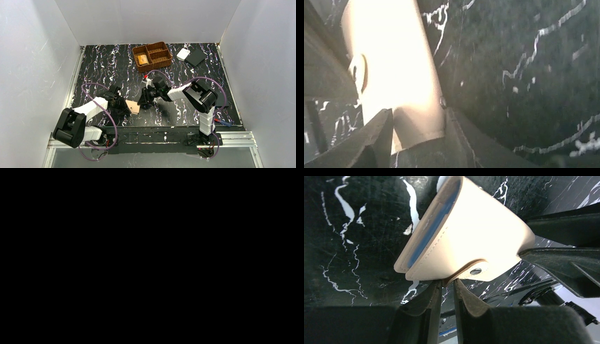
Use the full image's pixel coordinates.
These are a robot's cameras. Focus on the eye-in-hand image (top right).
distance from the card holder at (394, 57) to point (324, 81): 0.06 m
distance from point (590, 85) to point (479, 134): 0.04 m
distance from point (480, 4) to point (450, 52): 0.03 m
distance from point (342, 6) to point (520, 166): 0.20 m
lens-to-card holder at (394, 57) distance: 0.17 m
